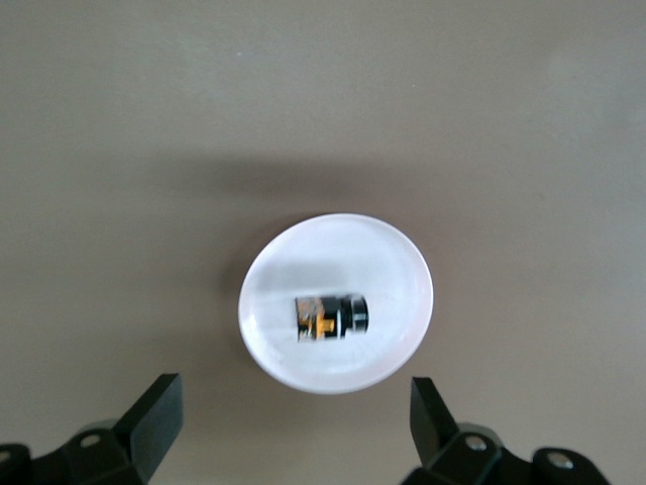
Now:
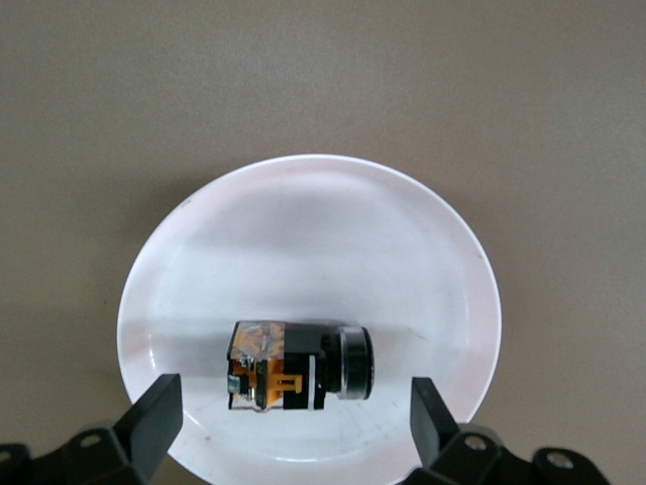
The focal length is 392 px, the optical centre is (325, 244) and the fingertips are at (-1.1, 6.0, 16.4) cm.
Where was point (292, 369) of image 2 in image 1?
[328, 318]
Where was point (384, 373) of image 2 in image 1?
[374, 319]
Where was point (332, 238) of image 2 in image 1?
[344, 251]
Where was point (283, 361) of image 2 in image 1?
[324, 315]
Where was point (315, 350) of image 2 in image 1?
[339, 308]
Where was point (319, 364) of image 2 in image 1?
[342, 314]
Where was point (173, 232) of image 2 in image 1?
[266, 253]
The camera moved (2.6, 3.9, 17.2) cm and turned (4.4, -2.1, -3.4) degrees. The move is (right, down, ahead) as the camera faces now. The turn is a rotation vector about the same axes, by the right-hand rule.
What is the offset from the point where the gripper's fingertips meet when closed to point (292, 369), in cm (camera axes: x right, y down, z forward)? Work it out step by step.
Same point in image 1: (328, 318)
Lens distortion: small
Without the rotation = (328, 318) rotated by (-4.4, 2.1, 3.4) degrees = (337, 350)
Parallax in x = 337 − 292 = 45 px
Pixels from centre = 337 − 325 = 12 px
Depth = (focal length × move right − pixels from centre × move ahead) ÷ parallax = (392 × 2.6 − 12 × 17.2) ÷ 45 = (1019.2 − 206.4) ÷ 45 = 812.8 ÷ 45 = 18.1 cm
Right of the camera = (x − centre x) × depth ÷ focal length = (292 − 325) × 18.1 ÷ 392 = -1.5 cm
Down from the camera = (y − centre y) × depth ÷ focal length = (369 − 244) × 18.1 ÷ 392 = 5.8 cm
From the fingertips = (right, down, depth) − fingertips = (-1.5, 5.8, 18.1) − (-1.1, 6.0, 16.4) = (-0.4, -0.2, 1.7) cm
Between the fingers? no
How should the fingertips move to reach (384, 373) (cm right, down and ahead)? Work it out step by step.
Same point in image 1: (374, 319)
Lens distortion: small, but the parallax is too slight for a reliable depth
Depth ≈ 21.4 cm
Right of the camera = (x − centre x) × depth ÷ focal length = (384 − 325) × 21.4 ÷ 392 = 3.2 cm
Down from the camera = (y − centre y) × depth ÷ focal length = (373 − 244) × 21.4 ÷ 392 = 7.0 cm
From the fingertips = (right, down, depth) − fingertips = (3.2, 7.0, 21.4) − (-1.1, 6.0, 16.4) = (4.3, 1.0, 5.0) cm
Between the fingers? no
